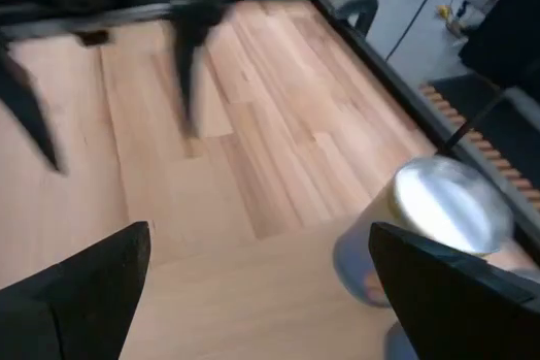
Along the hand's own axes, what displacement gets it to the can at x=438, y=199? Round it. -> It's 4 inches right, 1 inch down and 3 inches forward in the gripper's frame.
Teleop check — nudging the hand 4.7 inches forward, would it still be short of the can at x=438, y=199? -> No
